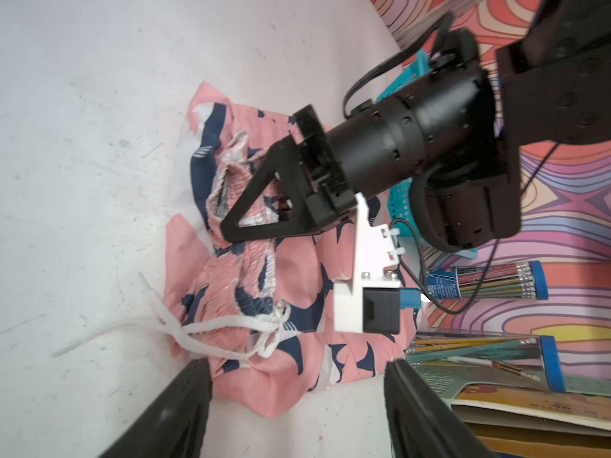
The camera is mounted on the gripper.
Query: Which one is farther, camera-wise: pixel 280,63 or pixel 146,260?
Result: Pixel 280,63.
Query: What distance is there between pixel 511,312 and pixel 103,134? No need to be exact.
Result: 0.68 m.
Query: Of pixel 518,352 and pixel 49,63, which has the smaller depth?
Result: Pixel 49,63.
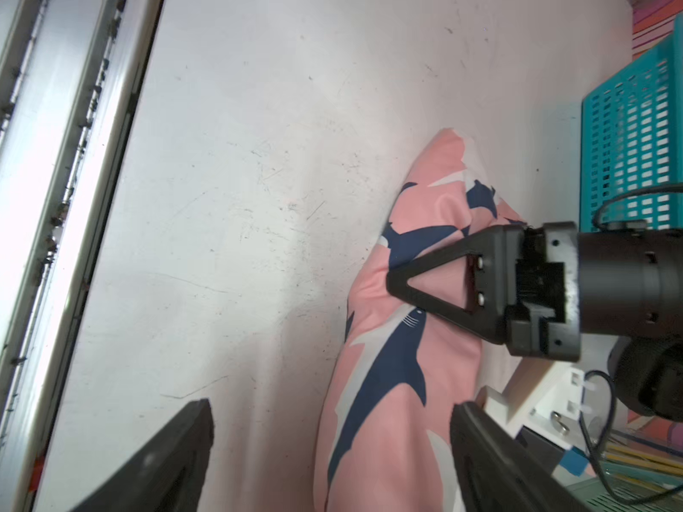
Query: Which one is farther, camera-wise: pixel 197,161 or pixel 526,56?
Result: Pixel 526,56.
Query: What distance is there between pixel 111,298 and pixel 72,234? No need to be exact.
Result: 0.04 m.
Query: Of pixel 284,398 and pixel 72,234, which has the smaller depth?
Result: Pixel 72,234.
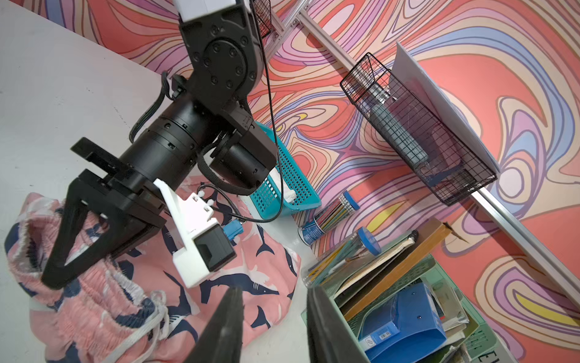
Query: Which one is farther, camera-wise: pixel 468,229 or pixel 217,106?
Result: Pixel 468,229.
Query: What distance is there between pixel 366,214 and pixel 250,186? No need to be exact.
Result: 0.52 m.
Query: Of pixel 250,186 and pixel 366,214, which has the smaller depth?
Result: Pixel 250,186.
